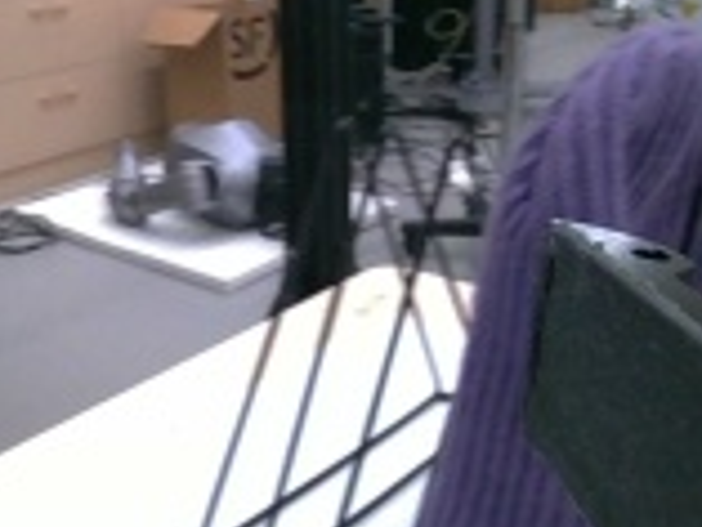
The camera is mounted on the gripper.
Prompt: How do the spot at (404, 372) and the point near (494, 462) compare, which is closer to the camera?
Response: the point near (494, 462)

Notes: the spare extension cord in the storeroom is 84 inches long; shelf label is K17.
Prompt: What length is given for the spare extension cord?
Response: 84 inches

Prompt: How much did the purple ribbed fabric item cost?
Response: The photo can't show that.

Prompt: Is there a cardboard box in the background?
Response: Yes, a cardboard box stands in the background.

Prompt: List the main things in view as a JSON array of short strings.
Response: ["purple ribbed fabric", "white tabletop", "black wire rack", "cardboard box", "silver and grey device on a white board", "drawers", "grey floor", "dark upright post"]

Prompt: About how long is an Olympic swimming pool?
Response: An Olympic swimming pool is 50 metres long.

